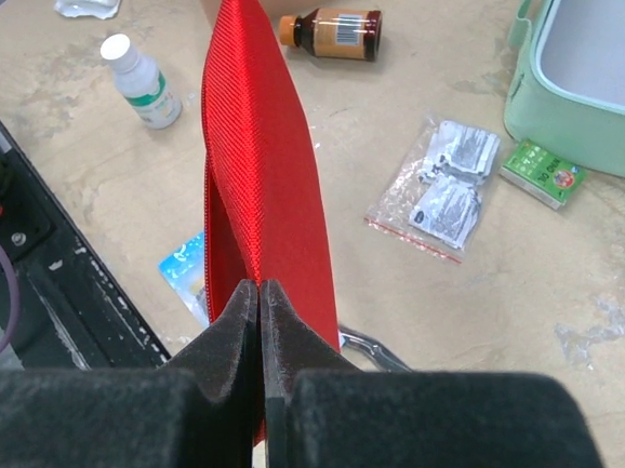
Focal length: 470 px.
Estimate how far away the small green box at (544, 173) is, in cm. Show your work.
Actual size: about 5.5 cm
Edge pixels: (512, 153), (572, 192)
Size in the image = sqrt((572 - 512)^2 + (192 - 153)^2) = 72 px
Distance = focal length * actual size / size in the image = 470 * 5.5 / 72 = 35.9 cm
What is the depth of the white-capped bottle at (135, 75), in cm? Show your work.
Actual size: about 10.3 cm
Edge pixels: (112, 36), (167, 126)
Size in the image = sqrt((167 - 112)^2 + (126 - 36)^2) = 105 px
Distance = focal length * actual size / size in the image = 470 * 10.3 / 105 = 46.1 cm
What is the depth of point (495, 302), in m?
0.373
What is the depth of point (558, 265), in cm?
37.2
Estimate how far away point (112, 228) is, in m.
0.471
